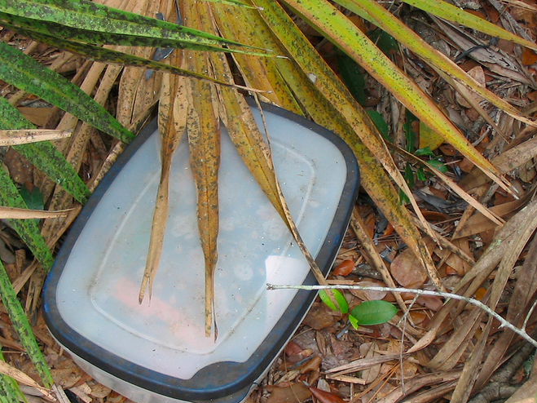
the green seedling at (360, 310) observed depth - 0.70 m
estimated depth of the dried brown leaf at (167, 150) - 0.66 m
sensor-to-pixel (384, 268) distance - 0.72 m
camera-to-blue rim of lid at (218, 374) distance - 0.62 m
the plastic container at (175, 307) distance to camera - 0.65 m
